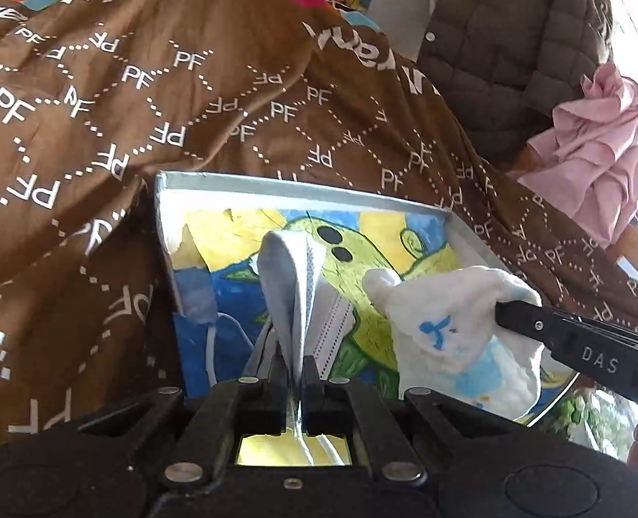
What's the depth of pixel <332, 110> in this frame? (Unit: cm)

Pixel <332, 110> sits about 45.5 cm away.

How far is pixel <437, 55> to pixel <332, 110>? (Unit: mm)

~462 mm

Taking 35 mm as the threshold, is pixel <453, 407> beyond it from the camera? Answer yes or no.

yes

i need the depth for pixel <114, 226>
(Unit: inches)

Approximately 7.5 in.

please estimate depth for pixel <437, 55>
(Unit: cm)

Roughly 72.5 cm from the viewpoint.

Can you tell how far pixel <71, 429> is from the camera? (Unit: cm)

Its depth is about 6.1 cm.

